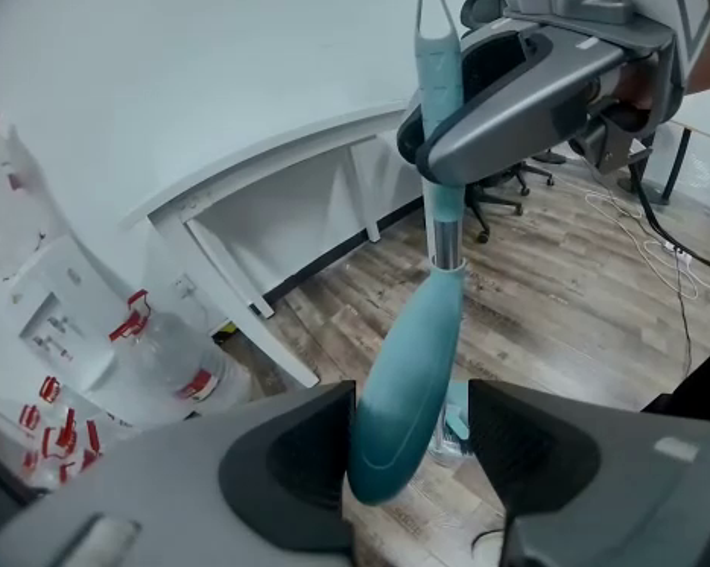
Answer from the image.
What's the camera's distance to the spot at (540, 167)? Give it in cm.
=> Roughly 157.5 cm.
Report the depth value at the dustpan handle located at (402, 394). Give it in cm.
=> It's 8.7 cm away.
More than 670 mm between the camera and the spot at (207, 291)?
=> no
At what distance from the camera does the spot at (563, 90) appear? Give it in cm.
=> 4.4 cm.
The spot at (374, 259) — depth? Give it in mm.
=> Estimated at 1262 mm.
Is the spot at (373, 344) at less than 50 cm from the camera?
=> no
